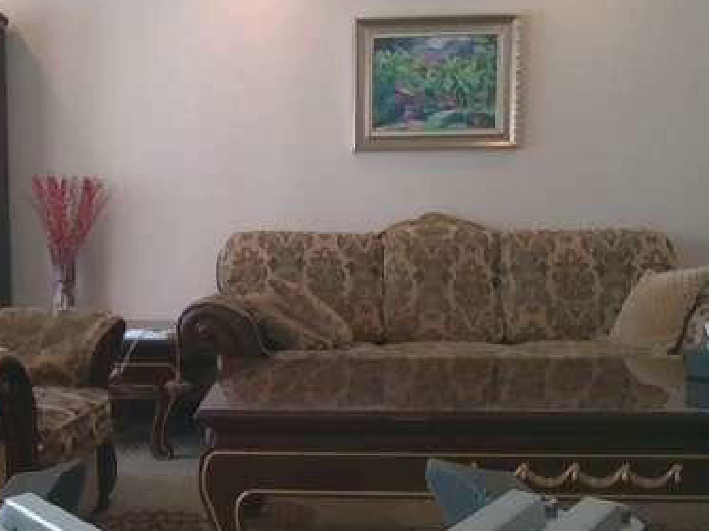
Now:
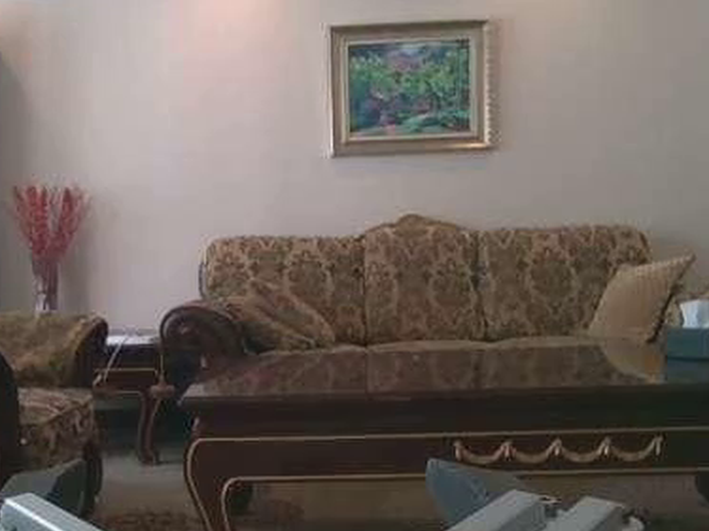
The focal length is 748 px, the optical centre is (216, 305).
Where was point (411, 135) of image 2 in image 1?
[435, 131]
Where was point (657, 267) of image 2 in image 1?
[682, 275]
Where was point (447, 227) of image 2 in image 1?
[469, 227]
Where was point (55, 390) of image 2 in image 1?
[72, 390]
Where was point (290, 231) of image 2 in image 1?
[309, 227]
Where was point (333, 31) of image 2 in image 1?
[360, 23]
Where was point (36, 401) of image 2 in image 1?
[53, 404]
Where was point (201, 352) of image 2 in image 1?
[217, 352]
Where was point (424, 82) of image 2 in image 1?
[451, 77]
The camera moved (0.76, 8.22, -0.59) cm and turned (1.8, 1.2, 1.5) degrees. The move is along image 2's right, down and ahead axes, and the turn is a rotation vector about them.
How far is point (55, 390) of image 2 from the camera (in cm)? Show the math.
In image 1: (72, 390)
Lens distortion: small
With the camera's turn undone = (72, 390) rotated by (-1.8, -1.2, -1.5) degrees = (58, 418)
Disparity in y = 418 - 390 = 28 px
Pixels from centre = 418 - 305 = 113 px
Depth = (focal length * move down - pixels from centre * move ahead) / disparity = (748 * 8.22 - 113 * (-0.59)) / 28 = (6148.56 - (-66.67)) / 28 = 6215.23 / 28 = 222.0 cm
